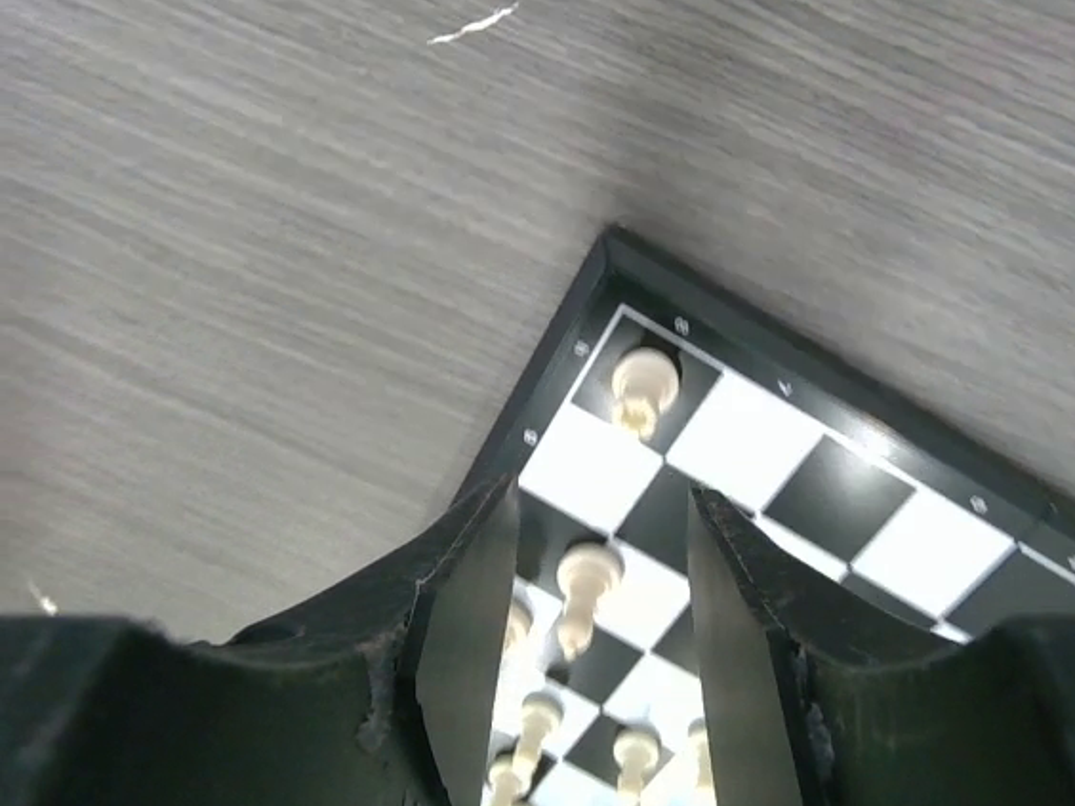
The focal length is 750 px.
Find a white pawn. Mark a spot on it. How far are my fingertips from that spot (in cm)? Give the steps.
Where the fingertips would meet: pixel (598, 500), depth ≈ 14.9 cm
White pawn: pixel (591, 568), depth ≈ 22.5 cm
Forward = object depth − fingertip depth = 22.5 − 14.9 = 7.6 cm
Right of the fingertips ≈ -0.4 cm
Down from the fingertips ≈ 3.0 cm
Total distance = √(forward² + right² + down²) = √(7.6² + (-0.4)² + 3.0²) = 8.2 cm
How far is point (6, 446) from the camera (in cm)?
27.4
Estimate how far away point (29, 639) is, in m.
0.034
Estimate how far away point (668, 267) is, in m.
0.194
